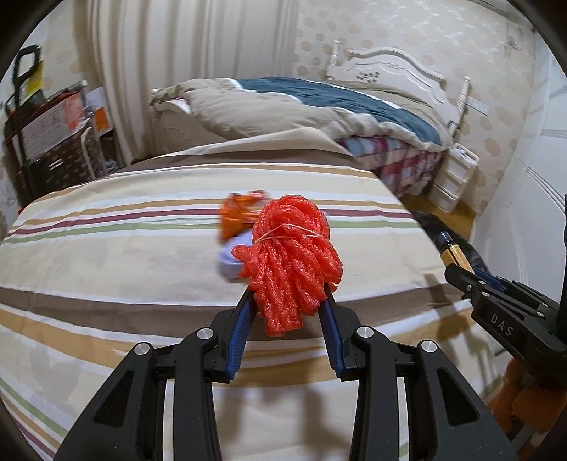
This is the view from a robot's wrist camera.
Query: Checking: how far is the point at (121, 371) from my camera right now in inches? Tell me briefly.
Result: I'd say 2 inches.
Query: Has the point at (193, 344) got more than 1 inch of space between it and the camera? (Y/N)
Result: Y
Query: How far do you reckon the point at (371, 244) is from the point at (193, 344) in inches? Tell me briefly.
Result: Best guess: 8 inches.
